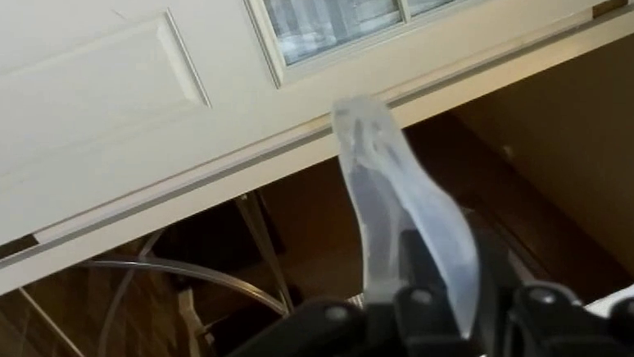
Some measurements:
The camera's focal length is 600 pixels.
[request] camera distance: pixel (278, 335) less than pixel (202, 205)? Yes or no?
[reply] yes
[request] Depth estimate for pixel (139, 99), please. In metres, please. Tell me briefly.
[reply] Roughly 1.32 metres.
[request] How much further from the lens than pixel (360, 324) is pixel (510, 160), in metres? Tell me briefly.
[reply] 3.76 metres farther.
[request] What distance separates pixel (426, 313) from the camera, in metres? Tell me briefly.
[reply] Roughly 0.12 metres.
